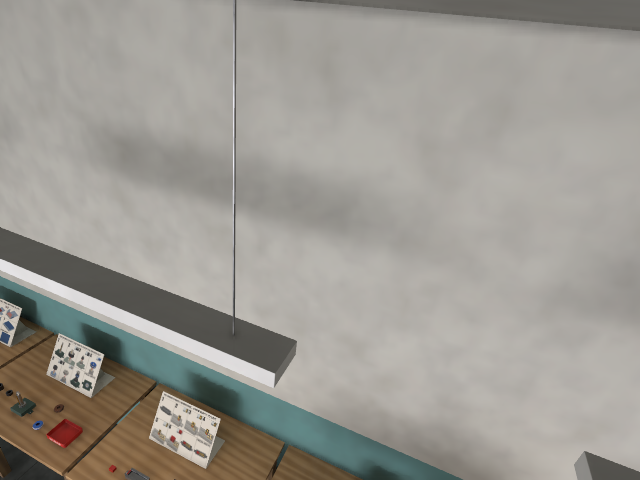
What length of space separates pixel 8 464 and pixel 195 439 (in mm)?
1749

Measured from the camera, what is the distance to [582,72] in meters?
1.033

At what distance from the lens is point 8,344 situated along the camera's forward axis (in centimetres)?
269.1

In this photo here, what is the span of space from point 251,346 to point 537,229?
103.4 cm

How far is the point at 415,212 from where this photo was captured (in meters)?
1.381

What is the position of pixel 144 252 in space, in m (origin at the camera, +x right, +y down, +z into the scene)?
(-1.014, 0.072, 2.073)

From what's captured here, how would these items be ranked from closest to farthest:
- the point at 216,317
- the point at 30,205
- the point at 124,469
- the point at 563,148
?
the point at 216,317
the point at 563,148
the point at 124,469
the point at 30,205

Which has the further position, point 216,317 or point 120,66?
point 120,66

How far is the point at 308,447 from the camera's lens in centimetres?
223.2

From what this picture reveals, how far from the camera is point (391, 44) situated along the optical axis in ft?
3.886

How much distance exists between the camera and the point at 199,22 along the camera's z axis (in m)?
1.399

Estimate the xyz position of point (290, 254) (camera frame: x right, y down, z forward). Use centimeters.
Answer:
(-13.9, 6.8, 168.5)

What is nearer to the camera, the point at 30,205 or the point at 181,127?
the point at 181,127

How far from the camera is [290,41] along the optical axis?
4.266ft

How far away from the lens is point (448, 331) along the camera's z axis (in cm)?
153.5

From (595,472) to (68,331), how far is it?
3261 millimetres

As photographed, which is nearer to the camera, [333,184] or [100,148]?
[333,184]

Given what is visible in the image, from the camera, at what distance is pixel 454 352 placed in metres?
1.565

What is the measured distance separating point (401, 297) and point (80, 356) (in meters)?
2.251

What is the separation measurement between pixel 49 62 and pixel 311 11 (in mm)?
1410

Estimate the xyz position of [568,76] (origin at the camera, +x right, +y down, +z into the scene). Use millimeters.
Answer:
(726, -477, 1048)

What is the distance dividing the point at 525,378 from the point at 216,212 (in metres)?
1.553

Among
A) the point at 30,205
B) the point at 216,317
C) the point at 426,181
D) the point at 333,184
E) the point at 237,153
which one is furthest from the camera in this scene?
the point at 30,205
